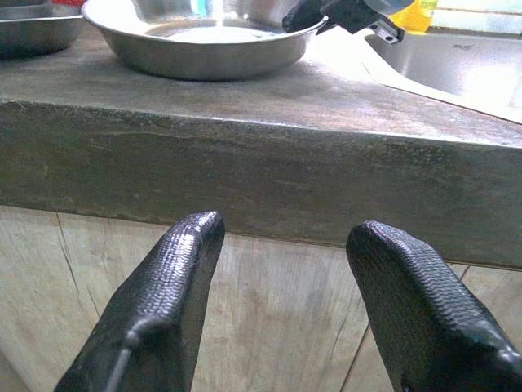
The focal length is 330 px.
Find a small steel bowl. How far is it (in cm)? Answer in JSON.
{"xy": [243, 52], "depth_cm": 20.4}
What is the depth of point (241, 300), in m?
0.299
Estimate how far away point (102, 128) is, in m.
0.185
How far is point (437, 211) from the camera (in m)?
0.194
